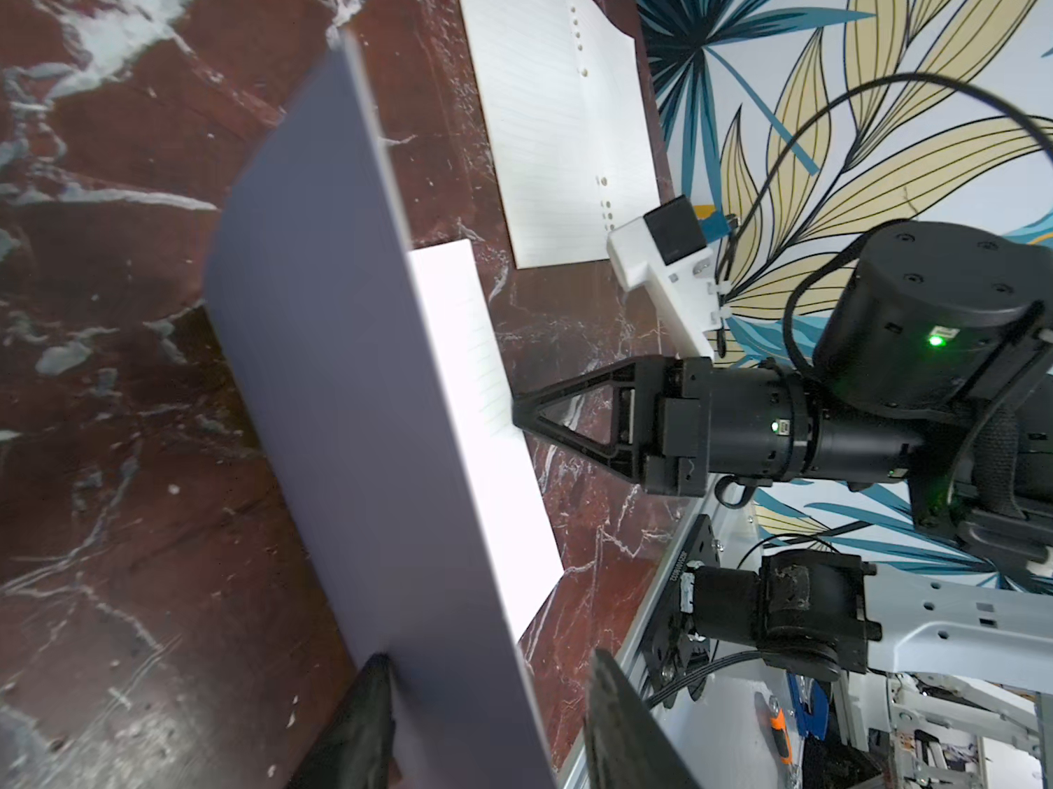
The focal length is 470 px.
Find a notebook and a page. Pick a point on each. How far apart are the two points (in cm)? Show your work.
Notebook: pixel (557, 70), depth ~ 37.2 cm
Page: pixel (506, 493), depth ~ 28.4 cm
Difference in the image plane ~ 30.1 cm
Depth difference = 37.2 - 28.4 = 8.8 cm
Distance = sqrt(difference in the image plane**2 + depth difference**2) = sqrt(30.1**2 + 8.8**2) = 31.4 cm
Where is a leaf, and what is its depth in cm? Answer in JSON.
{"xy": [940, 164], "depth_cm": 48.4}
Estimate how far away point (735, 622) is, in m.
0.421
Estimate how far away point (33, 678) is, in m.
0.128
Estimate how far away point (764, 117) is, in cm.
55.7
